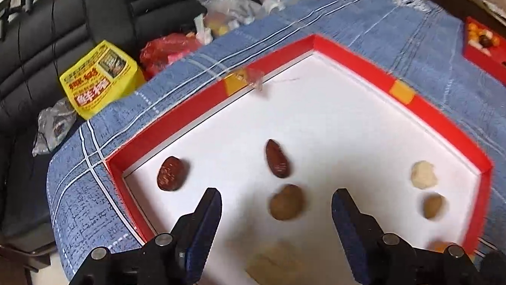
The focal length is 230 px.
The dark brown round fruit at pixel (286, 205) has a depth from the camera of 5.7 in.
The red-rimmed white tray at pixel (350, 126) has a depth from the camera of 8.3 in.
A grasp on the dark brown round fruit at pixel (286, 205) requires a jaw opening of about 1.0 in.
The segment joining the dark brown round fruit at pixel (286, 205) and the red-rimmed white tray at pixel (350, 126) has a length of 4.2 in.
